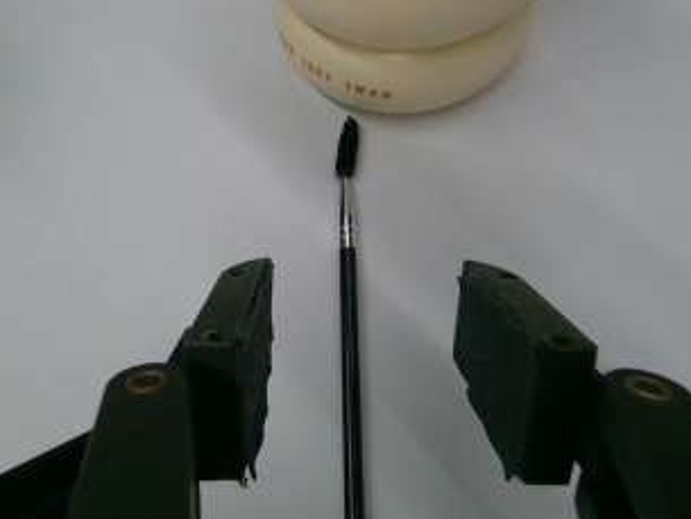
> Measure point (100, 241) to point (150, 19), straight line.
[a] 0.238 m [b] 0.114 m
b
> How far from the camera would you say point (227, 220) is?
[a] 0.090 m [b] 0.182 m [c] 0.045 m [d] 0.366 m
b
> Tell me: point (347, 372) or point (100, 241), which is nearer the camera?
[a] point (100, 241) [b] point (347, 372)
b
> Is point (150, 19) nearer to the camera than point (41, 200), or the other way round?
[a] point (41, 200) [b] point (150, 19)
a
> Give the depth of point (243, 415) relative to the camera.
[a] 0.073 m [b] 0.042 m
a
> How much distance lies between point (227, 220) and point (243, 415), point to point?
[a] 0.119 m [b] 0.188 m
a
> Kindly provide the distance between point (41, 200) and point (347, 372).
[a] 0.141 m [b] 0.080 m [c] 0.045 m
a
